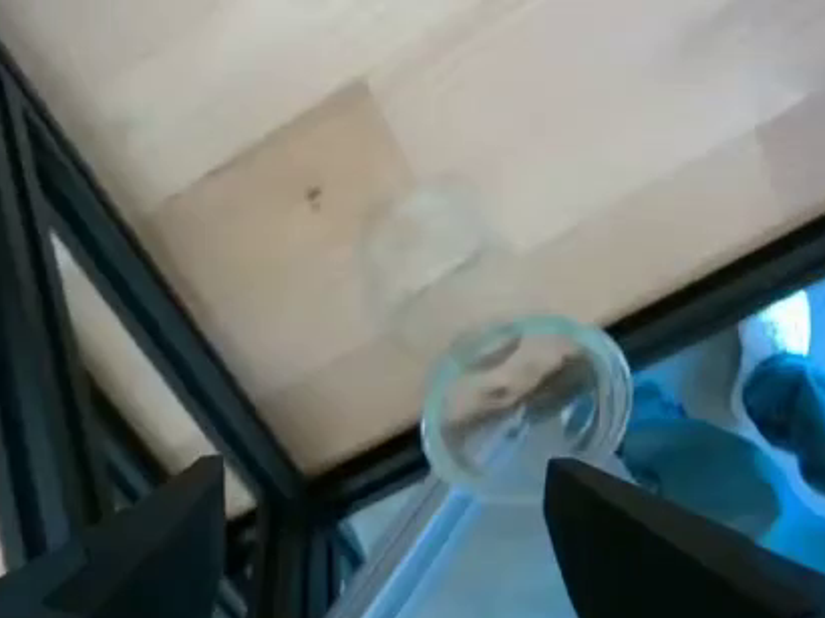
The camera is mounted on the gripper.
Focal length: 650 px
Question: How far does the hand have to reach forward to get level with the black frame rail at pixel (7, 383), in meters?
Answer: The black frame rail at pixel (7, 383): 0.046 meters.

